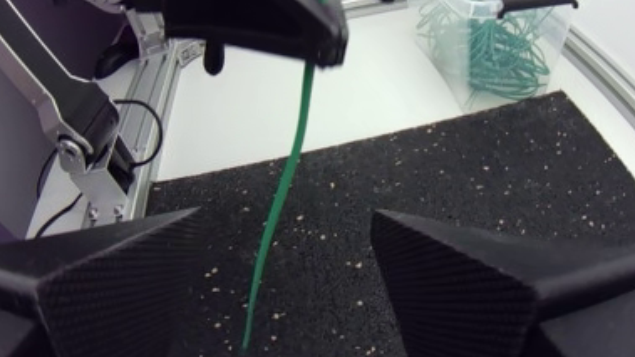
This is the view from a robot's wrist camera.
What is the distance between the camera and pixel x=583, y=116 in millimeters?

421 mm

Tell me the distance from the viewpoint to pixel x=133, y=165. I need it in millimeters.

441 mm

How far is pixel x=208, y=133 from me, looking through this camera in millimeters?

539 mm

Distance from pixel x=146, y=61 to pixel x=583, y=116 in millimeters?

747 mm

Which of these two is further from the camera: pixel x=252, y=86, pixel x=324, y=248?

Pixel x=252, y=86

How far away from the viewer does pixel x=144, y=36 sit in millimeters?

650 mm

What depth does the camera see pixel x=146, y=61 at in millimeters?

656 mm

